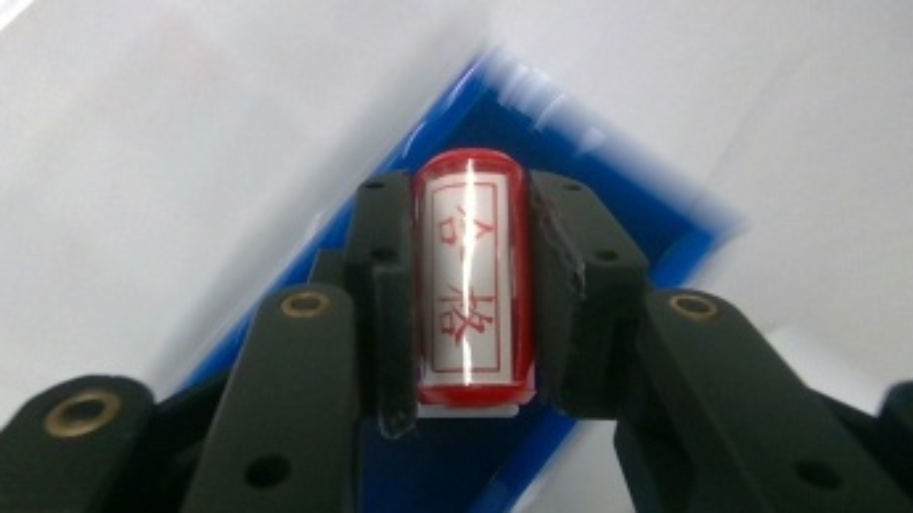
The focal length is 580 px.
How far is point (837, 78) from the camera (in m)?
0.172
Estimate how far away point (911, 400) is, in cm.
6.5
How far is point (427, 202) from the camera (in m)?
0.109
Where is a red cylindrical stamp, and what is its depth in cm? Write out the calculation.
Position in the image: (469, 186)
Edge pixels: (470, 149), (477, 405)
Size in the image = √((477 − 470)² + (405 − 149)²) = 256 px
Actual size ≈ 4.7 cm
Depth = focal length × actual size ÷ size in the image = 580 × 4.7 ÷ 256 = 10.6 cm
